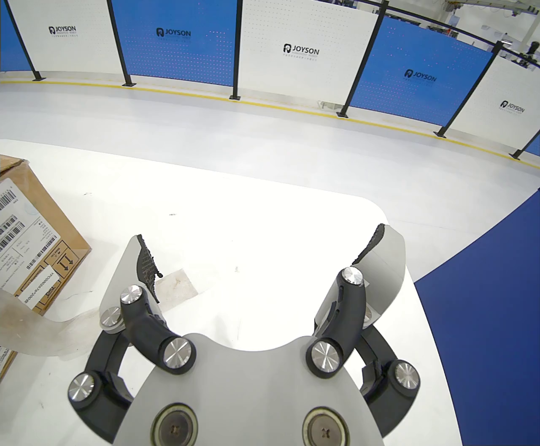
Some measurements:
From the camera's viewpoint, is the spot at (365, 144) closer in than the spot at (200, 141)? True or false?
False
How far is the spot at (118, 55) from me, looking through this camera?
About 2.31 metres
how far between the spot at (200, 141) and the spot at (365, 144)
About 1.68 metres
